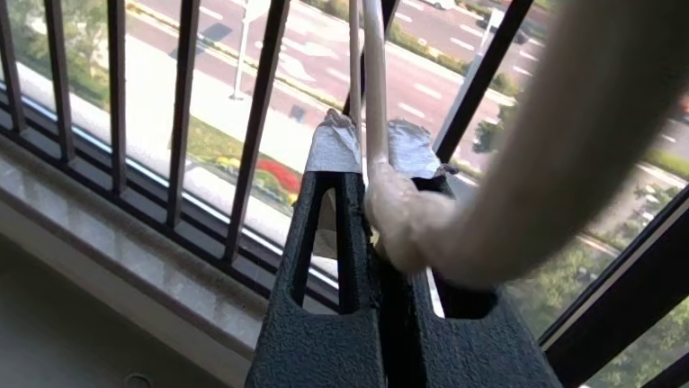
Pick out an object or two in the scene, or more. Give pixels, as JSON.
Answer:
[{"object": "thin cream hanger", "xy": [367, 13]}]

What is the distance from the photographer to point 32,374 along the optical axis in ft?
3.85

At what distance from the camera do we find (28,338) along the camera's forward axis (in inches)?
47.88

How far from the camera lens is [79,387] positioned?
3.863 feet

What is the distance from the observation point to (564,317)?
88.6 centimetres

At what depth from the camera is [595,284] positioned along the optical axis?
2.747 feet

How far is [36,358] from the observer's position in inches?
46.98

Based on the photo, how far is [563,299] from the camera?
34.33 inches
